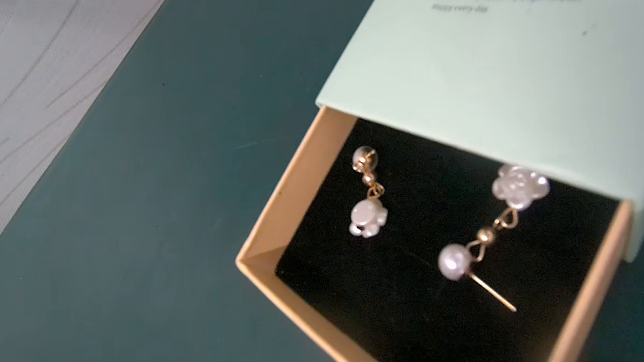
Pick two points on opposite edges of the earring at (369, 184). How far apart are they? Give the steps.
Real size ≈ 2.9 cm
Edge pixels: (367, 237), (371, 148)
Size in pixels = √((371 − 367)² + (237 − 148)²) = 89 px
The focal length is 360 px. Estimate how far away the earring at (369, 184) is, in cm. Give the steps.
Depth = focal length × real size ÷ size in pixels = 360 × 2.9 ÷ 89 = 11.7 cm
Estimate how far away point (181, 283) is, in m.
0.185
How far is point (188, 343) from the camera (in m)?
0.165
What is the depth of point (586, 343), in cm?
9.2
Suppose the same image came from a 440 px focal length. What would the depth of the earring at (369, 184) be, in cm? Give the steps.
Depth = focal length × real size ÷ size in pixels = 440 × 2.9 ÷ 89 = 14.3 cm
